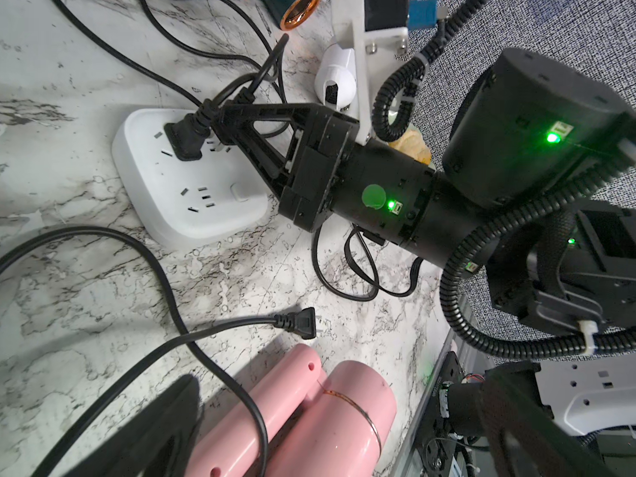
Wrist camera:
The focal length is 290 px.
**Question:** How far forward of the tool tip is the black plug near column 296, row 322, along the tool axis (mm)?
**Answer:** 131 millimetres.

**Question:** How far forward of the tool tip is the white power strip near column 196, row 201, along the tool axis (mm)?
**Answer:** 128 millimetres.

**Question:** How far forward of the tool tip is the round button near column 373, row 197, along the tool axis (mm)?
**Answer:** 95 millimetres.

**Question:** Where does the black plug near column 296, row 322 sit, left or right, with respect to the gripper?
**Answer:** Left.

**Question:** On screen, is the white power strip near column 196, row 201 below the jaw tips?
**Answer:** No.

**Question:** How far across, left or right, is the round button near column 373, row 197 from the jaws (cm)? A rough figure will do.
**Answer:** Right: 2 centimetres.

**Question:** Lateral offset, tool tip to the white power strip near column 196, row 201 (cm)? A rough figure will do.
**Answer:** Left: 10 centimetres.

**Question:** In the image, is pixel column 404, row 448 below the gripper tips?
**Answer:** Yes.

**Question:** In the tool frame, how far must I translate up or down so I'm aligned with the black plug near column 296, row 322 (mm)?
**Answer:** Down: 102 millimetres.

